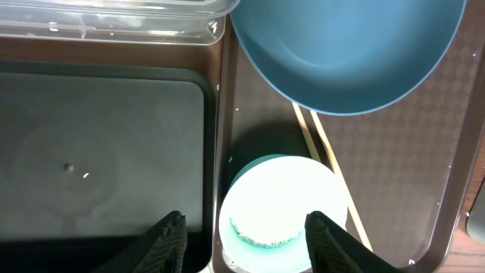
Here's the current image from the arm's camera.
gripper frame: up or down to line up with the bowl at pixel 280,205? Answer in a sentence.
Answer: For pointing at the bowl at pixel 280,205, the required vertical shift in gripper coordinates is down.
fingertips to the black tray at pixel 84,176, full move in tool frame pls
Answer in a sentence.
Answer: The hand-frame displacement from the fingertips to the black tray at pixel 84,176 is 0.150 m to the left, 0.063 m down and 0.119 m forward.
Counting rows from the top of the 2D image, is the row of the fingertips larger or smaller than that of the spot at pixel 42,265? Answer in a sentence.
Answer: The row number is smaller for the fingertips.
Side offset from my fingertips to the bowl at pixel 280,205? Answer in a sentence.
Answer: For the fingers to line up with the bowl at pixel 280,205, the hand should shift 0.040 m to the right.
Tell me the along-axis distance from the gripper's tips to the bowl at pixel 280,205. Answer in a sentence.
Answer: The forward offset of the bowl at pixel 280,205 from the gripper's fingertips along the gripper's pointing direction is 0.137 m.
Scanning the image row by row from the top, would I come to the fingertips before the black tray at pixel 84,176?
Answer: No.
